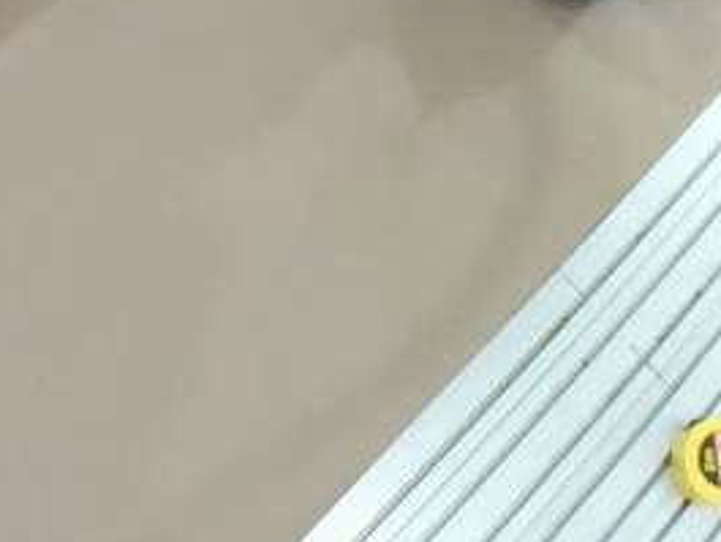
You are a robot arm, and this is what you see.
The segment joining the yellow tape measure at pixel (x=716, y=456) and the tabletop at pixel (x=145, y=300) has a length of 40.6 centimetres.
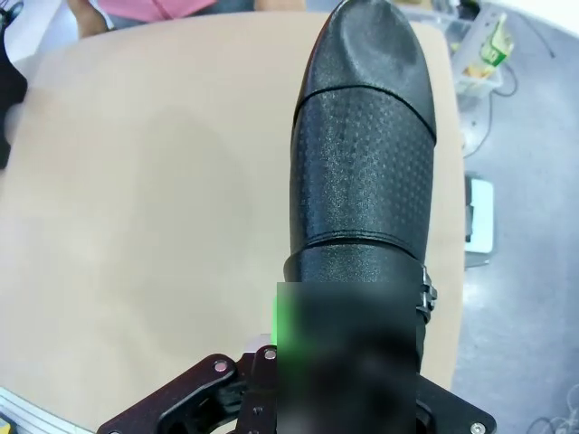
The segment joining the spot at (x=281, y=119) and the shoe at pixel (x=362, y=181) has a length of 26.5 centimetres.
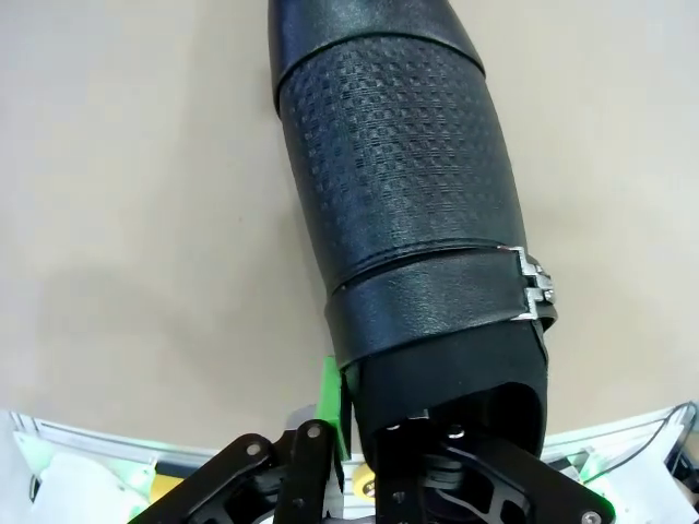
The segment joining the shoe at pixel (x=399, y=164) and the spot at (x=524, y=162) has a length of 10.3 centimetres.
